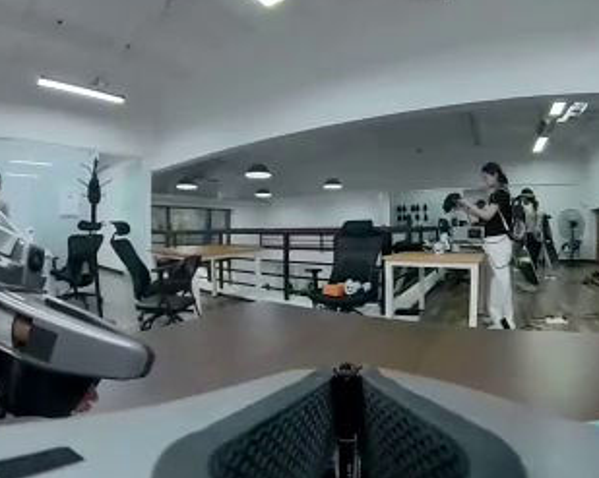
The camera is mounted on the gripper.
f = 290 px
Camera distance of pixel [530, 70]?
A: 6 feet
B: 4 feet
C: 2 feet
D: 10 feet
A: 6 feet
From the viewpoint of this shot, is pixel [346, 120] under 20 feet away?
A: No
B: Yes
B: Yes
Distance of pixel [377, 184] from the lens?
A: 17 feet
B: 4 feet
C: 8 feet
A: 17 feet
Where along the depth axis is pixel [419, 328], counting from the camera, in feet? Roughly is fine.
2 feet.
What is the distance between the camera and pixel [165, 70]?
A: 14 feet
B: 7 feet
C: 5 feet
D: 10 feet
A: 14 feet
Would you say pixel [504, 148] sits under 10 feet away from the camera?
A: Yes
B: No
B: No
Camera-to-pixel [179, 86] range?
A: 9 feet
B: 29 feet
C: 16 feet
C: 16 feet
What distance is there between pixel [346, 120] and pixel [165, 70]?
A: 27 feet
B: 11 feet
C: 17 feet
B: 11 feet
